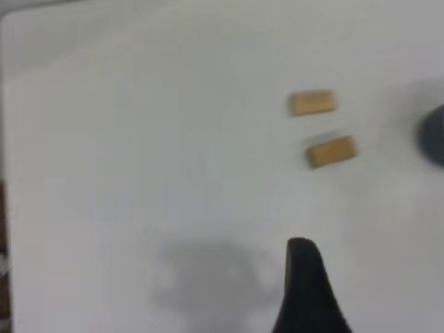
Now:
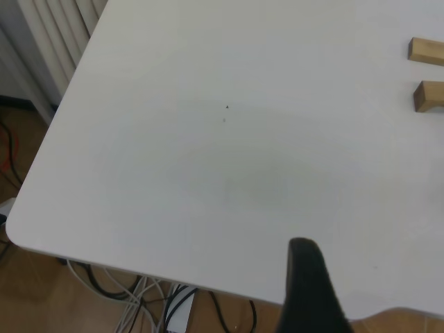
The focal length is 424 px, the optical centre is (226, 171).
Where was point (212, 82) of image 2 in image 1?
[127, 195]
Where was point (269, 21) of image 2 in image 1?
[158, 112]
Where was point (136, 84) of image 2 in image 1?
[61, 222]
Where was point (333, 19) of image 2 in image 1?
[214, 90]
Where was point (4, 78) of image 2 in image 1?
out of view
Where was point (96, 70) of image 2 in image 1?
[18, 220]
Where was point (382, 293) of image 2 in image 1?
out of view
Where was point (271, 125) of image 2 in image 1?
[192, 222]
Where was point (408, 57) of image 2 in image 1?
[293, 113]
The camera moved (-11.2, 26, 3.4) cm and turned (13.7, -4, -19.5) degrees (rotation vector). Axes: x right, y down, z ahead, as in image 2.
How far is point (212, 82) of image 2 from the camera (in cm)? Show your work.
Match in image 1: (127, 195)
Lens distortion: small
With the camera's turn undone = (127, 195) rotated by (-13.7, 4, 19.5) degrees = (135, 266)
Shift in y = 266 - 82 = 184 px
Pixels from centre = 266 - 171 = 95 px
Depth = (focal length · move down - pixels from centre · move ahead) / shift = (424 · 26 - 95 · 3.4) / 184 = (11024 - 323) / 184 = 10701 / 184 = 58.2 cm
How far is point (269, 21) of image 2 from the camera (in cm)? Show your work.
Match in image 1: (158, 112)
Lens distortion: small
With the camera's turn undone = (158, 112) rotated by (-13.7, 4, 19.5) degrees = (194, 198)
Shift in y = 198 - 21 = 177 px
Pixels from centre = 198 - 171 = 27 px
Depth = (focal length · move down - pixels from centre · move ahead) / shift = (424 · 26 - 27 · 3.4) / 177 = (11024 - 91.8) / 177 = 10932.2 / 177 = 61.8 cm
